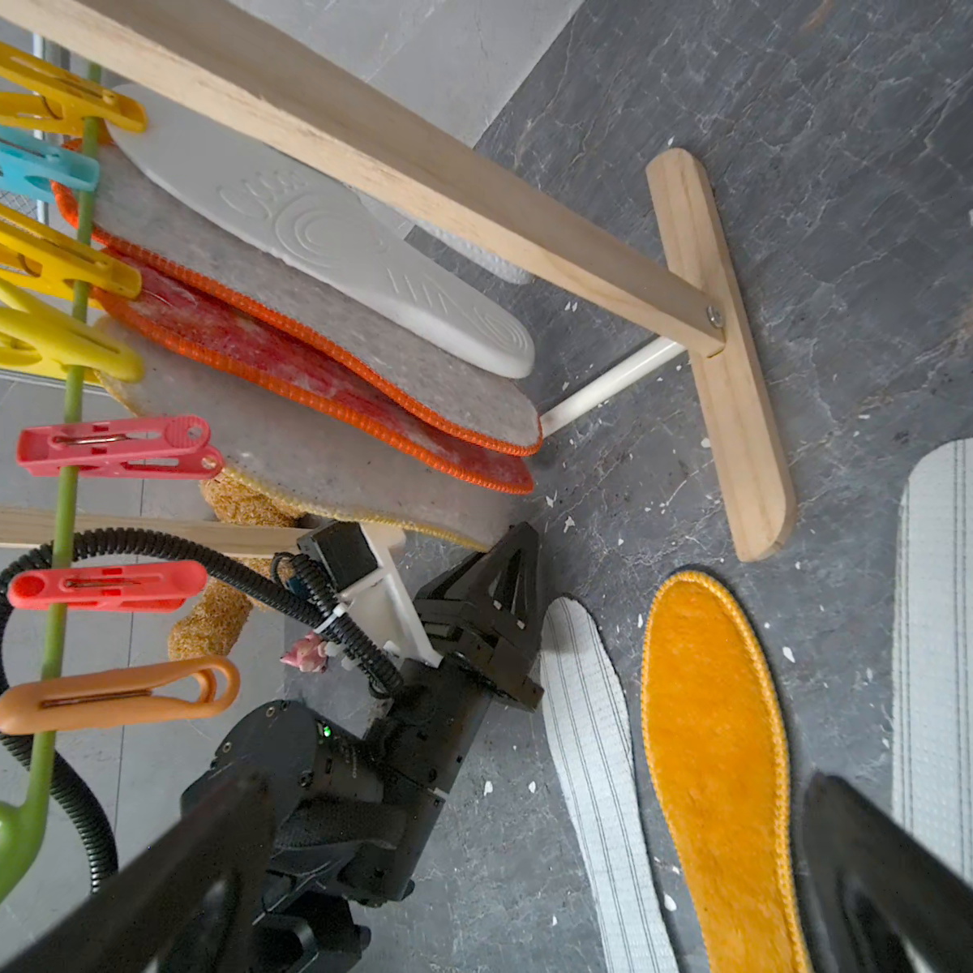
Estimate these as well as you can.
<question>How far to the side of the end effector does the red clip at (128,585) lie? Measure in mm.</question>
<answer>left 125 mm</answer>
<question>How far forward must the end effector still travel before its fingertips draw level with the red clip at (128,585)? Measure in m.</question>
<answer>approximately 0.069 m</answer>
